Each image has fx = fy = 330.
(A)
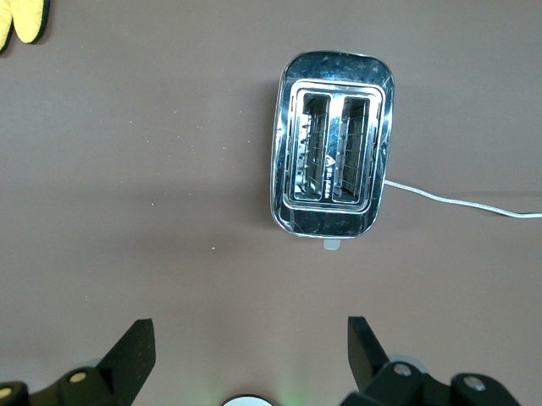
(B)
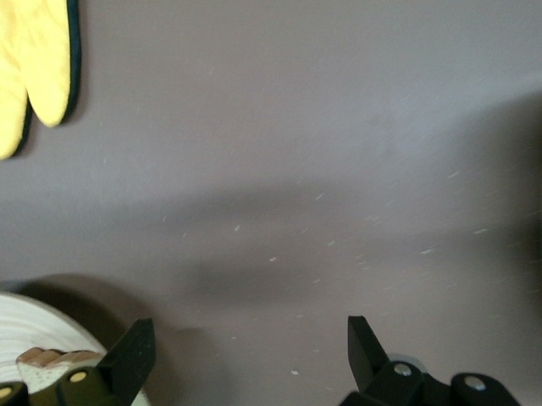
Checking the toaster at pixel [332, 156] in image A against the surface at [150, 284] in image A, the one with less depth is the toaster at pixel [332, 156] in image A.
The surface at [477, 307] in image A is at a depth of 661 mm.
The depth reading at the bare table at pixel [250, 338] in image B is 323 mm.
